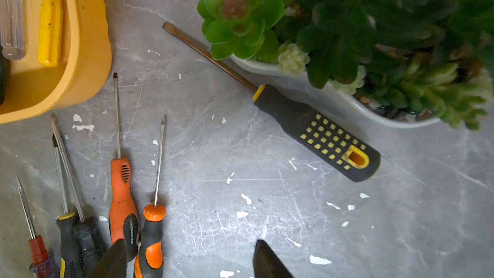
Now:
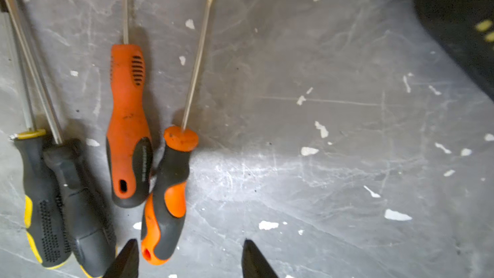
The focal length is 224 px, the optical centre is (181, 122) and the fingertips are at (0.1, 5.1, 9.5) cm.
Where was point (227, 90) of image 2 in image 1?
[182, 178]
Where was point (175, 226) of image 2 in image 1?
[154, 275]
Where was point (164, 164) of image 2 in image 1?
[144, 231]
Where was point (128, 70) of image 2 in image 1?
[119, 174]
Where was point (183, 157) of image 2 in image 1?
[156, 225]
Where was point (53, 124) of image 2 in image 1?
[79, 208]
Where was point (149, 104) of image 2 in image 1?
[136, 191]
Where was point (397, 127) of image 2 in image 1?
[296, 193]
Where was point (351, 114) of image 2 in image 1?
[263, 187]
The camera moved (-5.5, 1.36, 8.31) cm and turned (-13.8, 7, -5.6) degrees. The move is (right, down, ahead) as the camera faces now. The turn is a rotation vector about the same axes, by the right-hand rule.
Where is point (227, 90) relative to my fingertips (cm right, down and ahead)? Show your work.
Same point in image 1: (182, 178)
Lens distortion: small
Without the rotation = (182, 178) rotated by (13.8, -7, 5.6) degrees = (152, 122)
Parallax in x = 152 - 227 = -75 px
Pixels from centre = 152 - 181 = -29 px
Depth = (focal length × move right - pixels from centre × move ahead) / parallax = (224 × (-5.5) - (-29) × 8.31) / (-75) = (-1232 - (-240.99)) / (-75) = -991.01 / (-75) = 13.2 cm
Right of the camera ≈ 2.7 cm
Down from the camera ≈ -1.7 cm
From the fingertips = (right, down, depth) - fingertips = (2.7, -1.7, 13.2) - (0.1, 5.1, 9.5) = (2.6, -6.8, 3.7) cm
Between the fingers? no
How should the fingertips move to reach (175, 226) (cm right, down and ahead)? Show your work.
Same point in image 1: (154, 275)
Lens distortion: small
Without the rotation = (154, 275) rotated by (13.8, -7, 5.6) degrees = (119, 204)
Parallax in x = 119 - 175 = -56 px
Pixels from centre = 119 - 181 = -62 px
Depth = (focal length × move right - pixels from centre × move ahead) / parallax = (224 × (-5.5) - (-62) × 8.31) / (-56) = (-1232 - (-515.22)) / (-56) = -716.78 / (-56) = 12.8 cm
Right of the camera ≈ -0.3 cm
Down from the camera ≈ 5.5 cm
From the fingertips = (right, down, depth) - fingertips = (-0.3, 5.5, 12.8) - (0.1, 5.1, 9.5) = (-0.4, 0.4, 3.3) cm
Between the fingers? no
